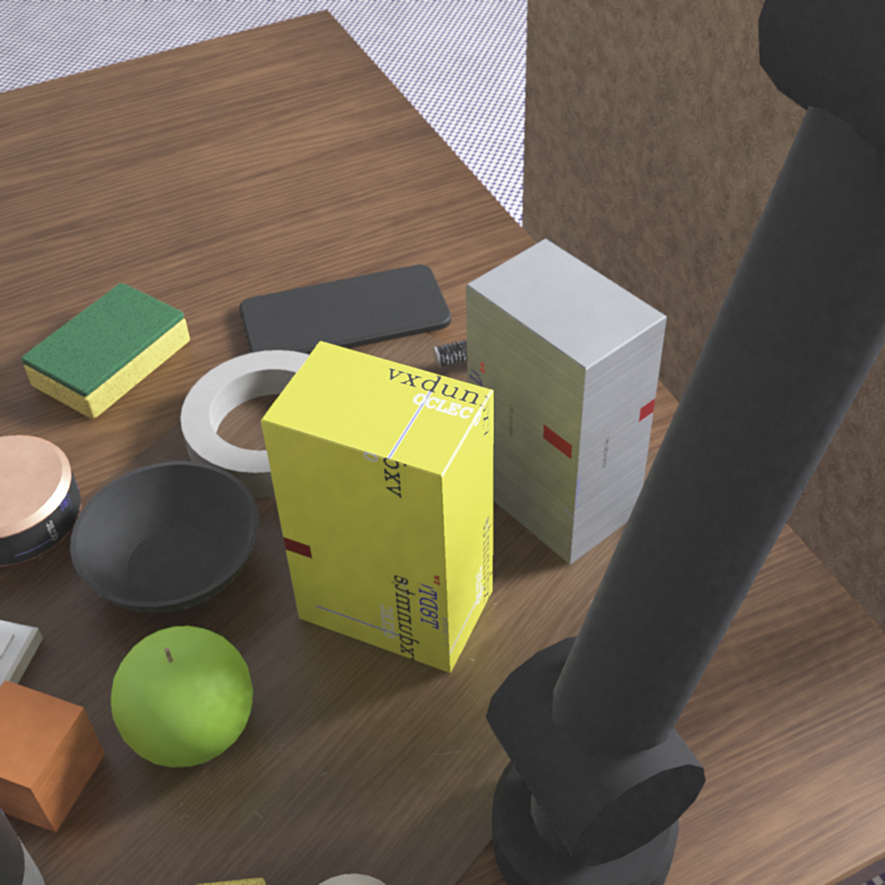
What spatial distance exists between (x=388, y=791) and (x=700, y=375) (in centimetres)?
32.5

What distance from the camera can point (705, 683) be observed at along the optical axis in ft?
2.240

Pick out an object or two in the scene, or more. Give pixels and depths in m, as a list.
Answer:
- sponge (106,350): 0.846 m
- box (565,393): 0.648 m

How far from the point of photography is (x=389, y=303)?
35.39 inches

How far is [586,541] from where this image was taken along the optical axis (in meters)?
0.736

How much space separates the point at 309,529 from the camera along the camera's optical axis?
0.647 metres

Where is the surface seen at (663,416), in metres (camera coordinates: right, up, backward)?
(0.149, 0.018, -0.826)

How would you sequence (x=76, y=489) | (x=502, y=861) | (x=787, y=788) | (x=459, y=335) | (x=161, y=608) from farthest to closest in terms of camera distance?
(x=459, y=335) → (x=76, y=489) → (x=161, y=608) → (x=787, y=788) → (x=502, y=861)

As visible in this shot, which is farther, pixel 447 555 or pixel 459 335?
pixel 459 335

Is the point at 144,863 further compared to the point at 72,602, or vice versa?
the point at 72,602

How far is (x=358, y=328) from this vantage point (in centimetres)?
88.1

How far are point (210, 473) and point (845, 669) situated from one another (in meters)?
0.392

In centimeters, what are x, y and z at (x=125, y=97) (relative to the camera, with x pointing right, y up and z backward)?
(-29.1, 31.7, -112.3)

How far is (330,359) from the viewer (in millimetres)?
625

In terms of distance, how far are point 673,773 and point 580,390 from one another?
0.207 m

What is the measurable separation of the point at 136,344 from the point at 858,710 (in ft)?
1.711

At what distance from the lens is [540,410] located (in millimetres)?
676

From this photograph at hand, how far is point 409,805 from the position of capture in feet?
2.087
